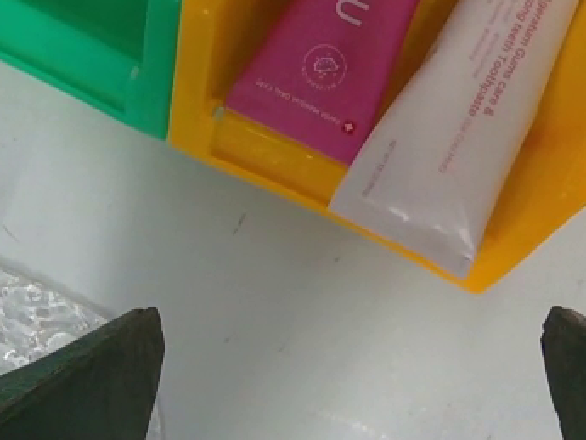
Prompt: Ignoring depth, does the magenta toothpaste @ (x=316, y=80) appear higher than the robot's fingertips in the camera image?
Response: yes

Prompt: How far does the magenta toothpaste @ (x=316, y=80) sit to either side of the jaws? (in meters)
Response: left 0.011 m

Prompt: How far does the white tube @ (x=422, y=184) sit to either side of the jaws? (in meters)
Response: right 0.021 m

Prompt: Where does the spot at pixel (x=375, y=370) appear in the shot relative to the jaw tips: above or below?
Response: below

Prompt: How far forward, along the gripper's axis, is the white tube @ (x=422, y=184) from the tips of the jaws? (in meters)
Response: 0.062 m

